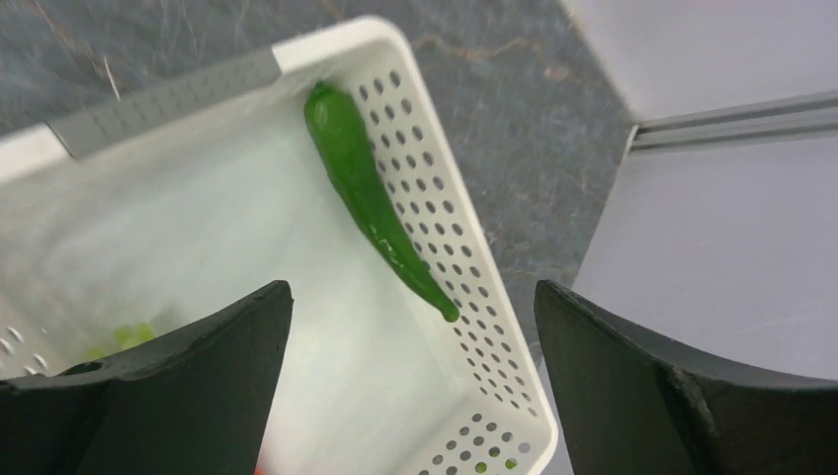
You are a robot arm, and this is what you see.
The gripper backs away from the green pepper at x=333, y=114 by moving to the right.
To reach the green pepper at x=333, y=114, the white basket at x=149, y=228 would have to move horizontally in the image, toward the right.
Considering only the image's vertical axis, the way the white basket at x=149, y=228 lies from the green pepper at x=333, y=114 is down.
